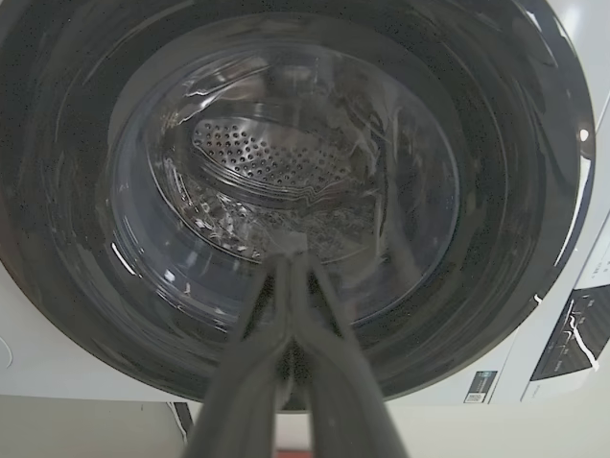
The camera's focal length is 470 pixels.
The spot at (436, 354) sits 46 cm from the camera.
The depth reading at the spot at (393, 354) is 47 cm.
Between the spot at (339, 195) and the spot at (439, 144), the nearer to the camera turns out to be the spot at (439, 144).
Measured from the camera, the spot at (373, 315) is 47 cm away.
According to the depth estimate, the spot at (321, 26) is 30 cm from the camera.
